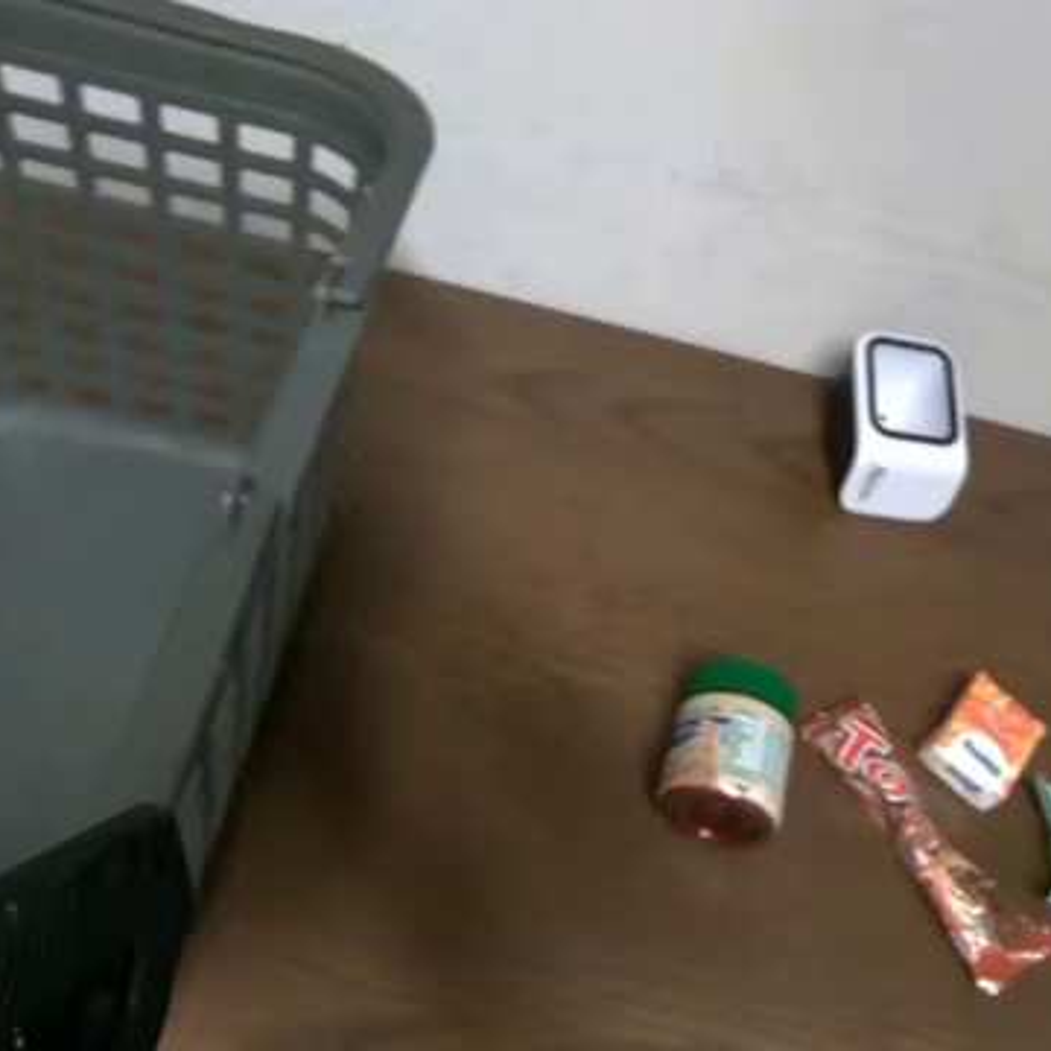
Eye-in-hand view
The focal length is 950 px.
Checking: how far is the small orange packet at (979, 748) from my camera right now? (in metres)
Depth: 0.570 m.
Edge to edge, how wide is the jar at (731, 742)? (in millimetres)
About 61 mm.
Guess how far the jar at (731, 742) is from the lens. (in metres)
Depth: 0.493 m.
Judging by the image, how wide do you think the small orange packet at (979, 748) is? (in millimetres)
Roughly 53 mm.
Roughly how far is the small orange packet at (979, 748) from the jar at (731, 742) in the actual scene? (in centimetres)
~17.7 cm
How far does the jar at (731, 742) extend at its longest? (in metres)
It's about 0.097 m long.
